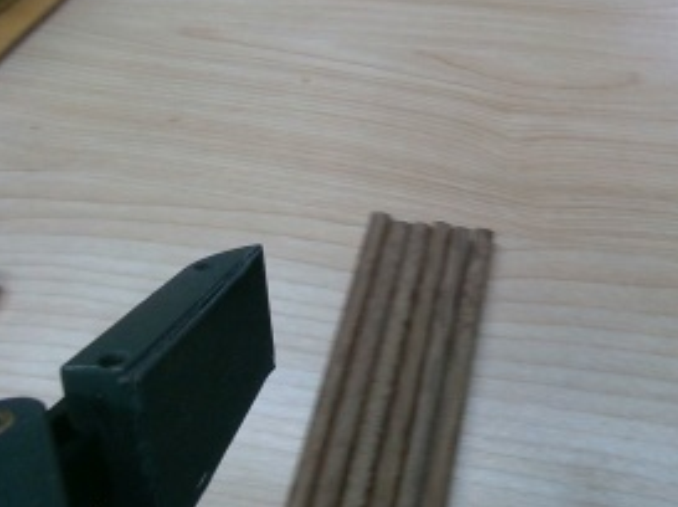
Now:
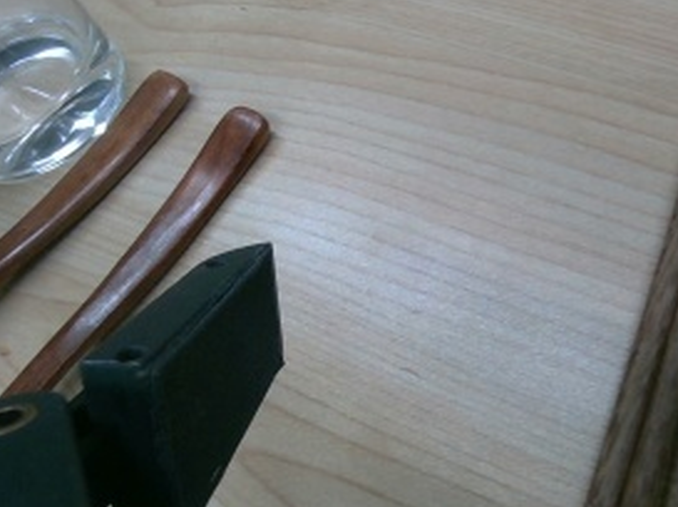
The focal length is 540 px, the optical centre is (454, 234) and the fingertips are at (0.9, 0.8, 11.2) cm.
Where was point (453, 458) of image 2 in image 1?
out of view
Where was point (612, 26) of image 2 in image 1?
[309, 158]
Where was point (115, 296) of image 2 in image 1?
out of view
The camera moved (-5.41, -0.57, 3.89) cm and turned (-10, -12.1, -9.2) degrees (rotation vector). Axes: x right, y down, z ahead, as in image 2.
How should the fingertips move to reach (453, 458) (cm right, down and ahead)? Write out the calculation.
Same point in image 1: out of view, so can't triangulate
Depth by eye: about 12.2 cm
Right of the camera = (x - centre x) * depth / focal length = (453 - 454) * 12.2 / 540 = 0.0 cm
Down from the camera = (y - centre y) * depth / focal length = (458 - 234) * 12.2 / 540 = 5.1 cm
From the fingertips = (right, down, depth) - fingertips = (0.0, 5.1, 12.2) - (0.9, 0.8, 11.2) = (-0.9, 4.3, 1.0) cm
Would closing now pinch that exact spot? no
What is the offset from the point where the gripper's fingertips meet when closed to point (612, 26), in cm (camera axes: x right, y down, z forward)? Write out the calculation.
Same point in image 1: (309, 158)
Lens distortion: small
Without the rotation = (309, 158) rotated by (10, 12.1, 9.2) degrees = (444, 49)
Disparity in x = 444 - 612 = -168 px
Pixels from centre = 444 - 454 = -10 px
Depth = (focal length * move right - pixels from centre * move ahead) / disparity = (540 * (-5.41) - (-10) * 3.89) / (-168) = (-2921.4 - (-38.9)) / (-168) = -2882.5 / (-168) = 17.2 cm
Right of the camera = (x - centre x) * depth / focal length = (612 - 454) * 17.2 / 540 = 5.0 cm
Down from the camera = (y - centre y) * depth / focal length = (26 - 234) * 17.2 / 540 = -6.6 cm
From the fingertips = (right, down, depth) - fingertips = (5.0, -6.6, 17.2) - (0.9, 0.8, 11.2) = (4.1, -7.4, 6.0) cm
Would closing now pinch that exact spot? no
